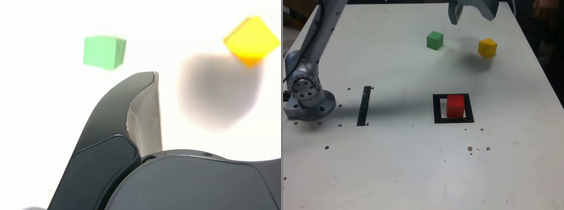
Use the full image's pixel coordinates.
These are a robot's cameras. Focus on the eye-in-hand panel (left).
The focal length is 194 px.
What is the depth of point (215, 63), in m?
0.245
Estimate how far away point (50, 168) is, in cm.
35.4
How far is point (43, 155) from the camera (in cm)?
34.5
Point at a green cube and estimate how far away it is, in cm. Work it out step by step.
Position in the image: (103, 51)
Edges: (83, 50), (123, 54)
Span in pixels = sqrt((123 - 83)**2 + (54 - 50)**2) = 40 px
True span ~ 4.8 cm
Distance = focal length * true span / span in pixels = 194 * 4.8 / 40 = 23.3 cm
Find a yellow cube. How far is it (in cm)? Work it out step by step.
Position in the image: (252, 39)
Edges: (237, 25), (264, 57)
Span in pixels = sqrt((264 - 237)**2 + (57 - 25)**2) = 42 px
True span ~ 4.7 cm
Distance = focal length * true span / span in pixels = 194 * 4.7 / 42 = 21.7 cm
